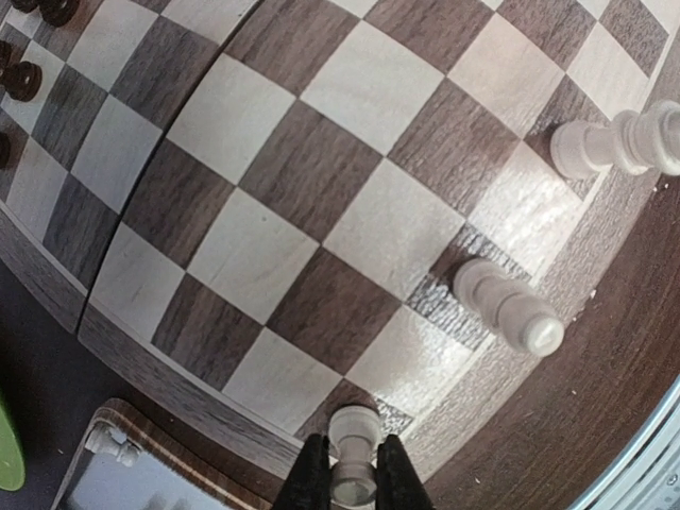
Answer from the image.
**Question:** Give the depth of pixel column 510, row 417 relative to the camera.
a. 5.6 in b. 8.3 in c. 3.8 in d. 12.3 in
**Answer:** a

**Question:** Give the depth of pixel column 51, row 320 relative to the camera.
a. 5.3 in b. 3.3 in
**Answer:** a

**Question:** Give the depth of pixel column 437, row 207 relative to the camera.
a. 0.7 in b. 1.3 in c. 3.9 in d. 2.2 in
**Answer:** c

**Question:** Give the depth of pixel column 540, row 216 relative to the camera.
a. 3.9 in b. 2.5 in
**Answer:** a

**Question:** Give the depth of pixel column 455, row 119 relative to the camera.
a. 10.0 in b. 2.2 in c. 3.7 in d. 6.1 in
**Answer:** c

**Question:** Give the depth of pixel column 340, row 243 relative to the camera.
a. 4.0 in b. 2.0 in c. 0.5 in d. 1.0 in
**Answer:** a

